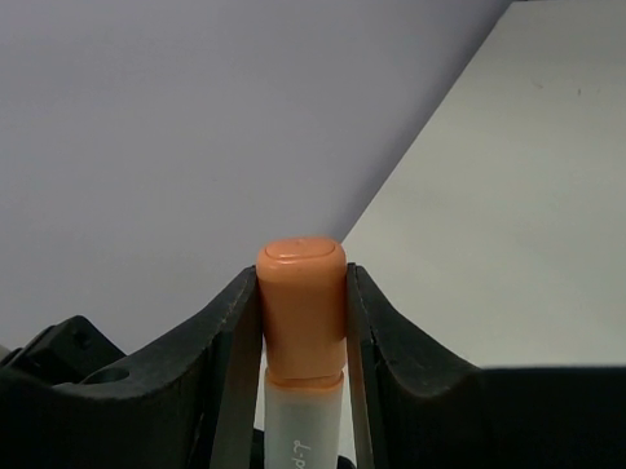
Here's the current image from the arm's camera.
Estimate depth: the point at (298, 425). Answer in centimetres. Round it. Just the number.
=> 16
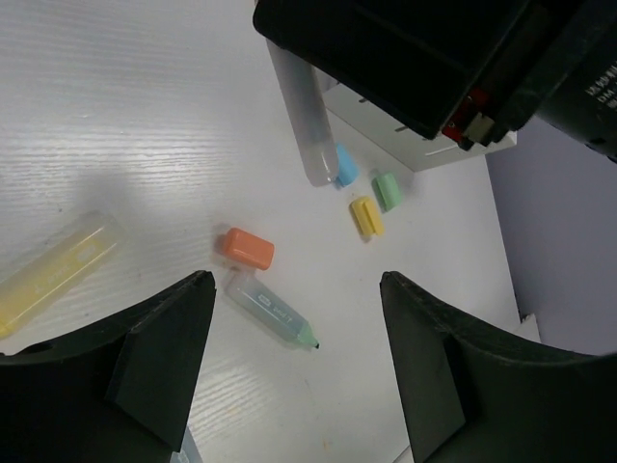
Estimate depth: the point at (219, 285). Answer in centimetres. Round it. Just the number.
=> 29
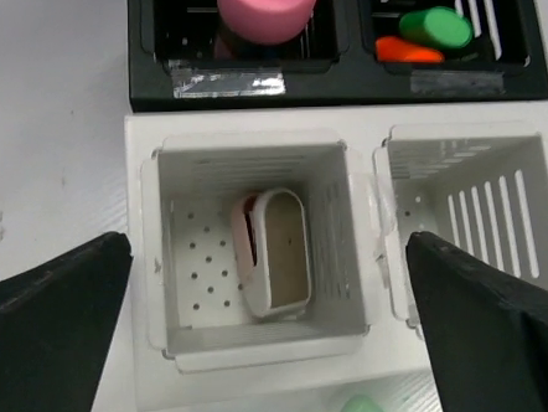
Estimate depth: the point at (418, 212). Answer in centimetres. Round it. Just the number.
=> 31
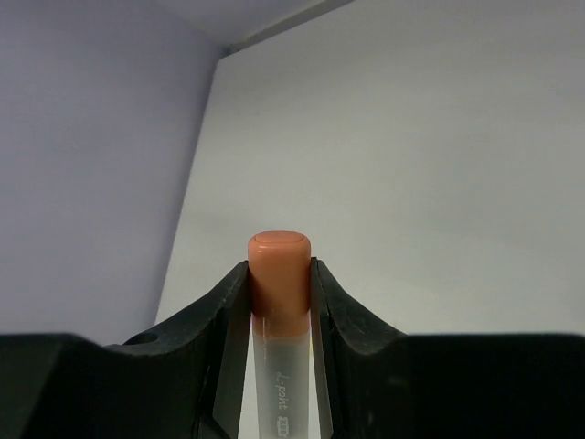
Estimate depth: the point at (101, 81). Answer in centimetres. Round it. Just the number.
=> 60
